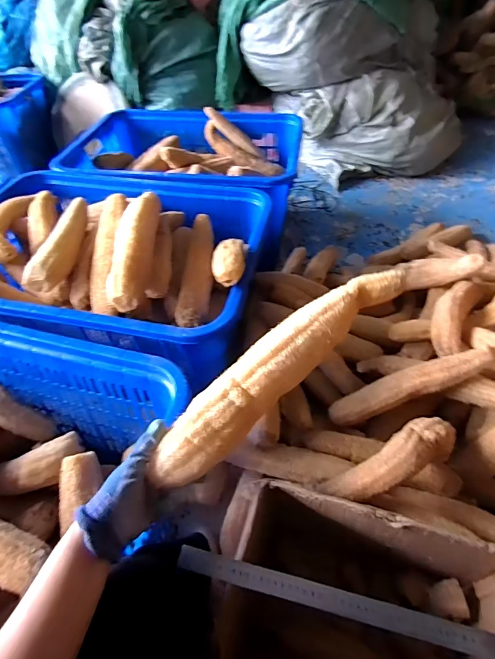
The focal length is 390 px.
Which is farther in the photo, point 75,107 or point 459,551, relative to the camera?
point 75,107

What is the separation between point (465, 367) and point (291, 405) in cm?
39.1

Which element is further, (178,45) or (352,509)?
(178,45)

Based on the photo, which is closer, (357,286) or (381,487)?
(357,286)

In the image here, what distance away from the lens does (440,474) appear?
0.779 metres

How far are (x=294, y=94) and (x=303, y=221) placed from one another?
0.885 meters

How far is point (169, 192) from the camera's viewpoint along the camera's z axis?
118.1cm

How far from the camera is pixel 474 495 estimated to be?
88.9 centimetres

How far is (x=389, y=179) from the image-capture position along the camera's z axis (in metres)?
1.974

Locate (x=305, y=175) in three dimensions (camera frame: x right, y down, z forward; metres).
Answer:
(0.302, -0.800, 1.955)

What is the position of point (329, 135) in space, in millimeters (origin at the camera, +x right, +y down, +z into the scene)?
(431, -1016, 1964)

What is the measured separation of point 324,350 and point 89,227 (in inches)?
33.53

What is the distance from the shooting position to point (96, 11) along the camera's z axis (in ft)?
6.214

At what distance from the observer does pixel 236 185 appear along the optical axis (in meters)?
1.141

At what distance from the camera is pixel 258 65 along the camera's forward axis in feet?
5.910

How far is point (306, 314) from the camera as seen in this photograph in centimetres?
48.3

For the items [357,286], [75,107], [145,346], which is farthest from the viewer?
[75,107]

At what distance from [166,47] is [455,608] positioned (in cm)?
240.9

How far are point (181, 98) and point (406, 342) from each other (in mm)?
1746

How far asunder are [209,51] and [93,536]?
2215mm

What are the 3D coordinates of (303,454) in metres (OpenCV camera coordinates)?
(0.119, 0.260, 0.818)

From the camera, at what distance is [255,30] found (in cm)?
170.2

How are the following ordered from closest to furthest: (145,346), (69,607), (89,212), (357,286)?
(69,607)
(357,286)
(145,346)
(89,212)
